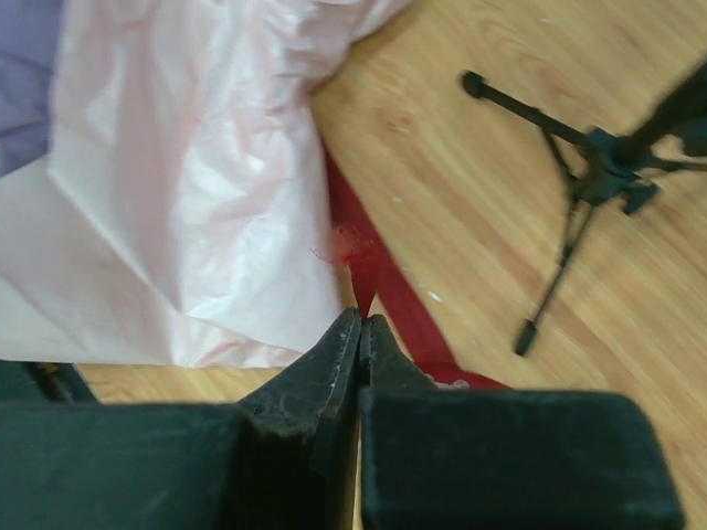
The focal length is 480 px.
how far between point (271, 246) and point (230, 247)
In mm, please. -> 22 millimetres
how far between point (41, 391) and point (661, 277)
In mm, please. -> 416 millimetres
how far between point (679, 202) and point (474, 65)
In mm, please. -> 170 millimetres
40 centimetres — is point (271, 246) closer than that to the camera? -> yes
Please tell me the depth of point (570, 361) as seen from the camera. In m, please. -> 0.30 metres
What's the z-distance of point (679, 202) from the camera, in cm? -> 30 centimetres
